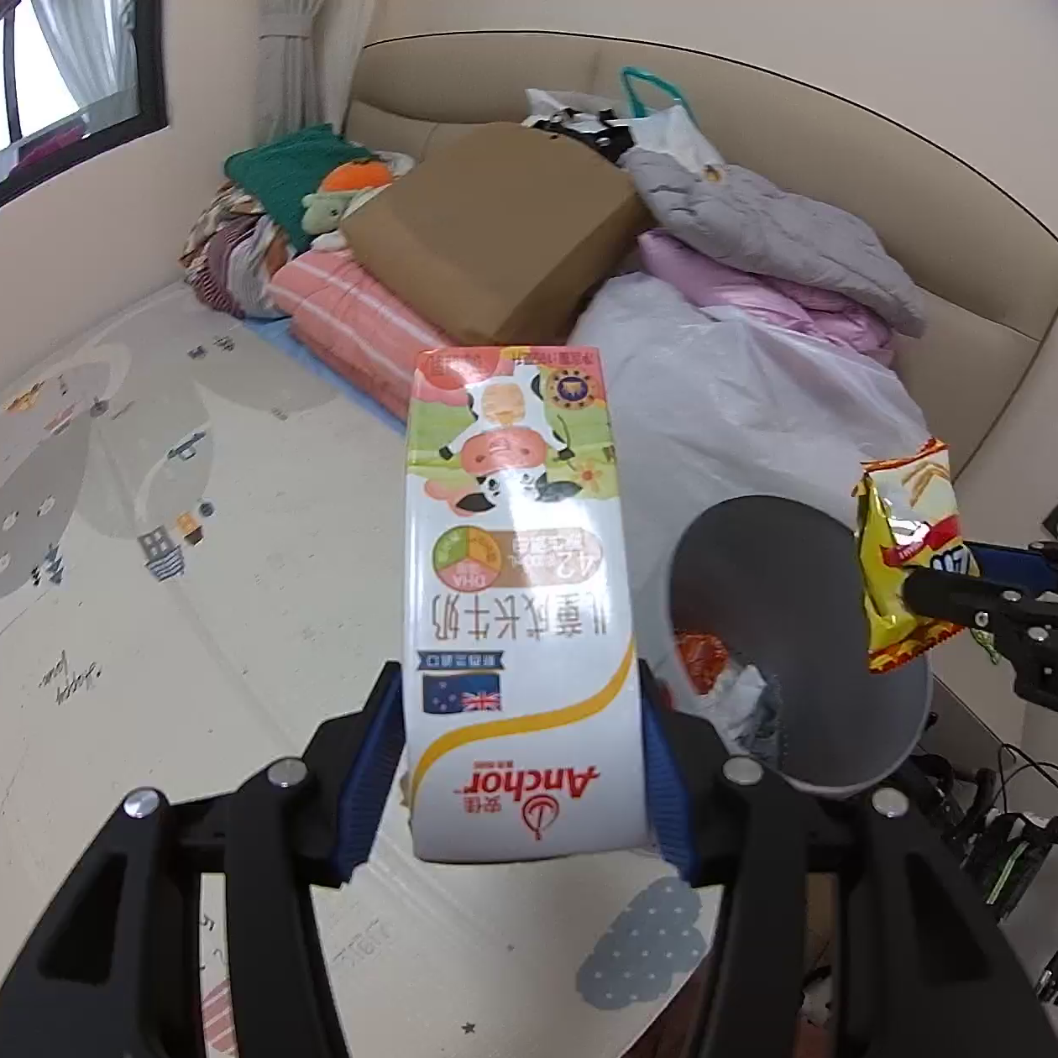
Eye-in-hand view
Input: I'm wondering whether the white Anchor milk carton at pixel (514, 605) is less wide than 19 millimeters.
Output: no
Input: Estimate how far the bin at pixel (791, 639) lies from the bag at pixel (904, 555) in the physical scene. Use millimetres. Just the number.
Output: 329
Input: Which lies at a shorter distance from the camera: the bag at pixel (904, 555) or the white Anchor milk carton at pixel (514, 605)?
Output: white Anchor milk carton
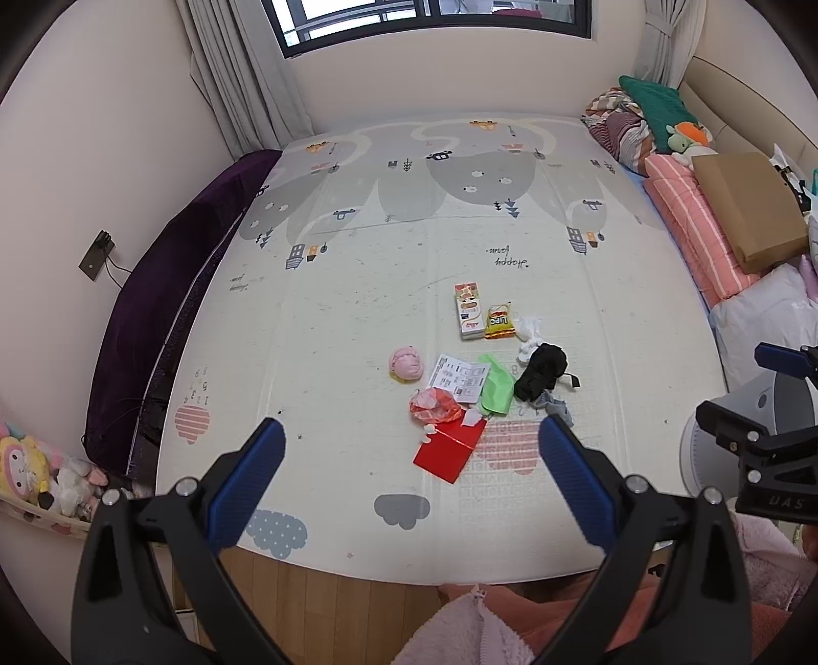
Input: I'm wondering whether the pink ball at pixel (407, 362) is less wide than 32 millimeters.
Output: no
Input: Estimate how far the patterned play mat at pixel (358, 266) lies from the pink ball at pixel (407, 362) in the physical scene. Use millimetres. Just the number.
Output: 340
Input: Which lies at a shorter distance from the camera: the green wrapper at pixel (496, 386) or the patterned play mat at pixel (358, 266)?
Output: green wrapper
